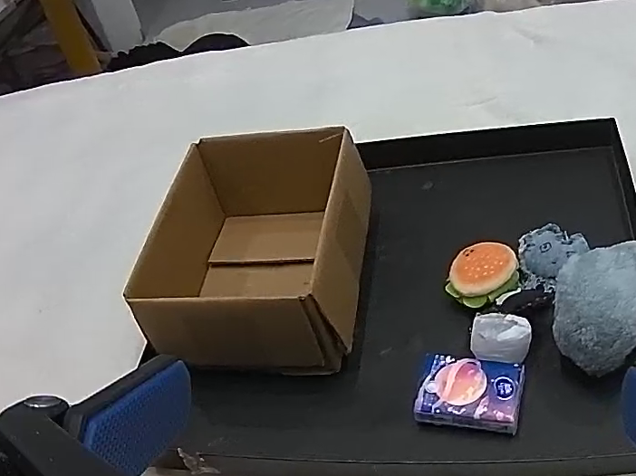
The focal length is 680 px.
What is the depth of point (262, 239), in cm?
60.8
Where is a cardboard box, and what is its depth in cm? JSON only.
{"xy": [246, 271], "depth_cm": 58.4}
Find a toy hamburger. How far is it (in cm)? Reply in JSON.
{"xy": [483, 275], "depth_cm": 50.6}
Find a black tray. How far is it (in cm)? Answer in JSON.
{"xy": [448, 194], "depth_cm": 62.0}
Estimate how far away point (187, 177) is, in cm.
57.0
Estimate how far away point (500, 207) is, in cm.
59.3
